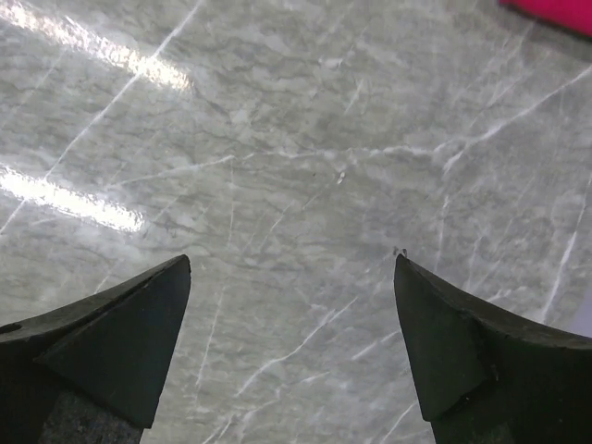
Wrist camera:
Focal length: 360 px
Input: Camera-wise, the surface at (260,303) or the surface at (260,24), which is closer?
Output: surface at (260,24)
Input: depth from camera for the surface at (94,107)
[cm] Digits only.
Output: 24.7
Input: Which sits in front relative to the camera, the surface at (325,354) or the surface at (33,148)?
Output: surface at (33,148)
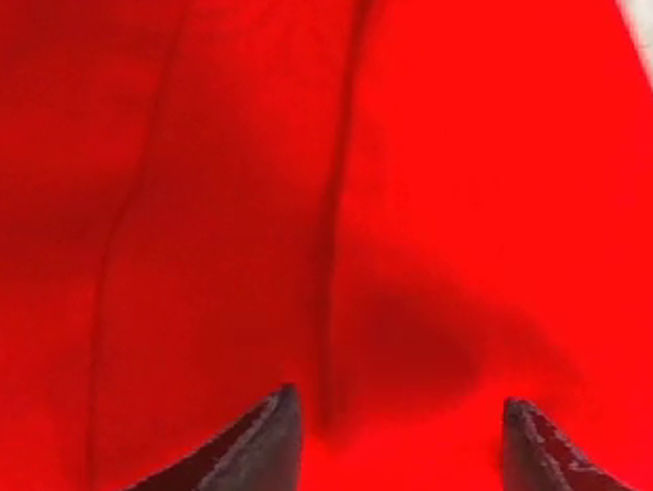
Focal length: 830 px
Input: Camera-wise, the surface at (274,338) or the surface at (78,188), which is closer?
Output: surface at (78,188)
Input: depth from camera for the surface at (390,232)
[cm] Digits only.
Output: 15.1
Input: Which sits in front relative to the camera, the surface at (491,239) or the surface at (28,125)?
Output: surface at (28,125)
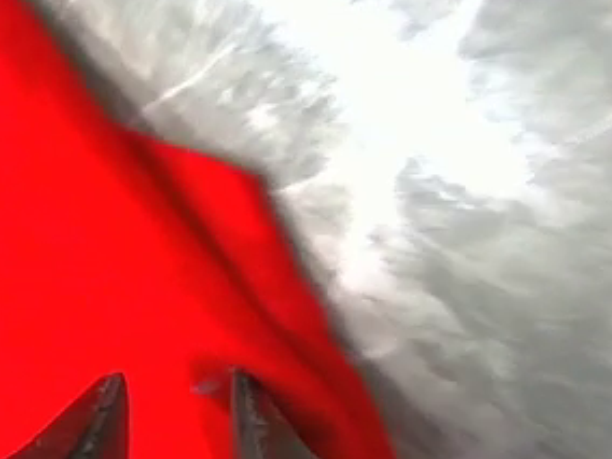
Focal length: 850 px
Input: Camera-wise, the surface at (557,33) or the surface at (54,113), which is closer?
Output: surface at (557,33)
Input: depth from camera for the surface at (559,54)
[cm] Digits only.
Output: 12.2
Input: Which sits in front relative to the camera, the surface at (559,266) or the surface at (384,373)?
Output: surface at (559,266)
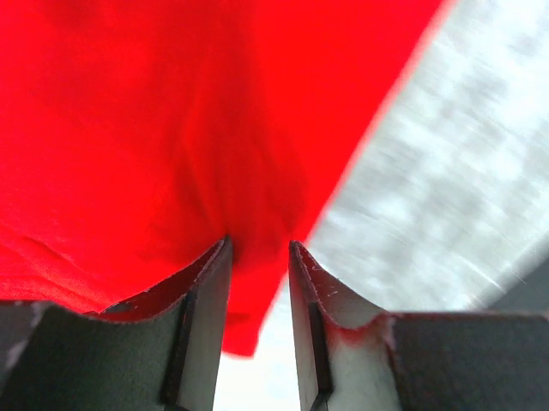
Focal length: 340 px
Input: Camera-wise, the surface at (360,193) or the surface at (327,305), which is closer?
Output: surface at (327,305)
Input: depth from camera for the surface at (380,168)
[cm] Digits only.
Output: 16.2
Input: Which sits in front relative to the camera, the surface at (13,348) or the surface at (217,166)?
Output: surface at (13,348)
